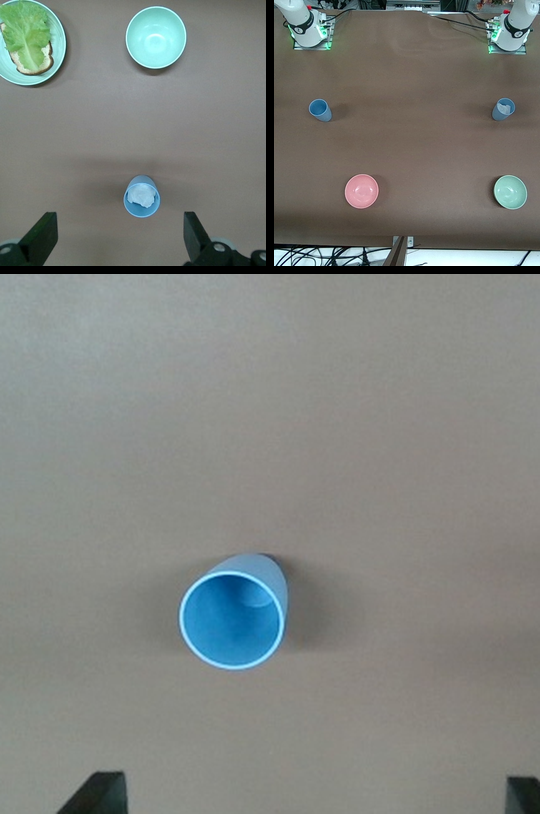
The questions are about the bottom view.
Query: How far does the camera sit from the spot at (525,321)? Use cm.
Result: 50.9
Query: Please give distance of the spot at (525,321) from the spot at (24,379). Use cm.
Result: 42.4
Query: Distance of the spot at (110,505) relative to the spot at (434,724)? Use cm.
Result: 36.3
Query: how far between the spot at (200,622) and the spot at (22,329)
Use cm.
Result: 28.7
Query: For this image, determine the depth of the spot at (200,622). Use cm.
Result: 52.1
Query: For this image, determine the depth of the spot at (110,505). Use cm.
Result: 59.6
